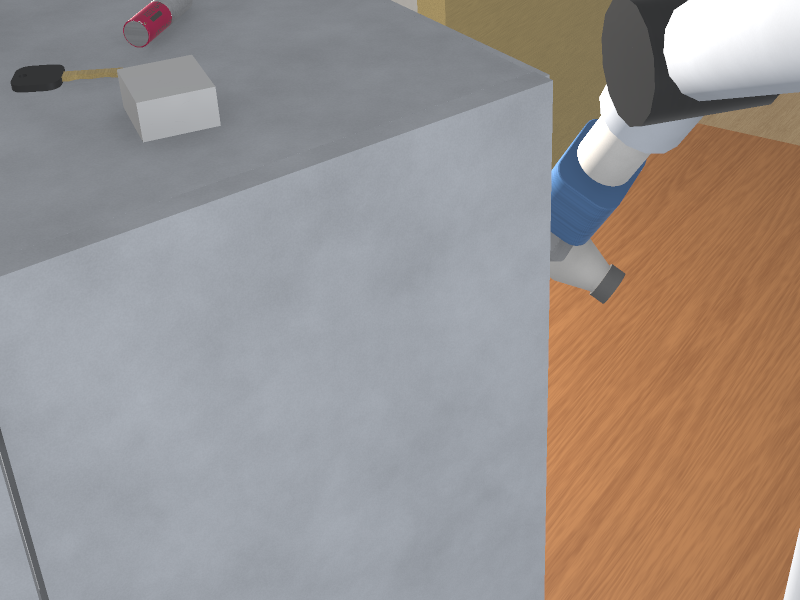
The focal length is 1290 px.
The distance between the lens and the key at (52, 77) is 59.2cm.
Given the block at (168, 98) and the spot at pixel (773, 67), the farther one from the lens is the spot at pixel (773, 67).
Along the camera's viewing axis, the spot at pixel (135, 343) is 50.0cm out.
